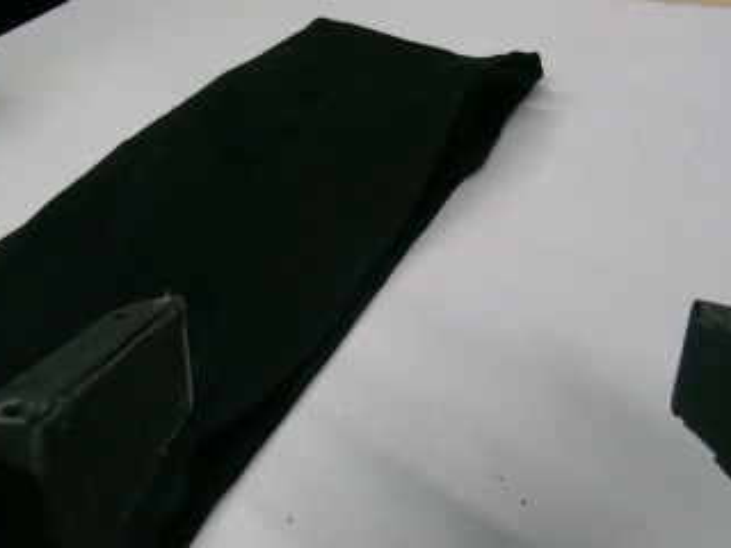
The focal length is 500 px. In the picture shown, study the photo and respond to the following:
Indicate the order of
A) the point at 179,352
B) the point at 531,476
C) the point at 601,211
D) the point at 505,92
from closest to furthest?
the point at 179,352 → the point at 531,476 → the point at 601,211 → the point at 505,92

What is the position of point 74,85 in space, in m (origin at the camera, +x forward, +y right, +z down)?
(0.415, -0.240, -0.156)

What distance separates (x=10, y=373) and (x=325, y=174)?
0.554ft

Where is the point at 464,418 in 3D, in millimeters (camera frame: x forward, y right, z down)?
(166, 34, 49)

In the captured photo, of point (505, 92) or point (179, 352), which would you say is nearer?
point (179, 352)

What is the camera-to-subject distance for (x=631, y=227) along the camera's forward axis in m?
0.204

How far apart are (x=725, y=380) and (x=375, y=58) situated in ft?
1.006

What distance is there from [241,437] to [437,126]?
0.609 feet

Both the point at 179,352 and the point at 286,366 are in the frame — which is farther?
the point at 286,366

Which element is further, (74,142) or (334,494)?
(74,142)

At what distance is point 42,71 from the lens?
45.1 centimetres

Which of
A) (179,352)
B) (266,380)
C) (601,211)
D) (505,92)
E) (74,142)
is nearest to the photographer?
(179,352)

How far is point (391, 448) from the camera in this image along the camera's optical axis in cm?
16.5

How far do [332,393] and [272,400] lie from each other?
0.88 inches

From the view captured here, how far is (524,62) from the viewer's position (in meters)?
0.262

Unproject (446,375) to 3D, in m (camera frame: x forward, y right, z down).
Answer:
(0.178, 0.029, 0.037)

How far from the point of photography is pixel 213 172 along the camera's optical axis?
0.283 metres

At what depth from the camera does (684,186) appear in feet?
0.699

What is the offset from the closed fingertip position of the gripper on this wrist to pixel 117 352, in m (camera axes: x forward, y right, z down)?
(-0.042, -0.047, 0.004)

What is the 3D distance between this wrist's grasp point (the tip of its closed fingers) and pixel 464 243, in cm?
11.2

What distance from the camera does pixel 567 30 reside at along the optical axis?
319 mm

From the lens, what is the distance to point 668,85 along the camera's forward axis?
0.262 metres

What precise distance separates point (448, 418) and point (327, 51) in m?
0.284

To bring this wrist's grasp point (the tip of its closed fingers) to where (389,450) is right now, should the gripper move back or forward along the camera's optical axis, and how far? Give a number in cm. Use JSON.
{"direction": "forward", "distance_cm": 5.2}

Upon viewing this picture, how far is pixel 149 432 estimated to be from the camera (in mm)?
75

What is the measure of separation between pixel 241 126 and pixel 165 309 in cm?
24.8

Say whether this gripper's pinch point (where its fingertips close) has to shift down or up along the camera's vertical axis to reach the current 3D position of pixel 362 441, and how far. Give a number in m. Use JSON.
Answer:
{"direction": "down", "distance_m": 0.051}
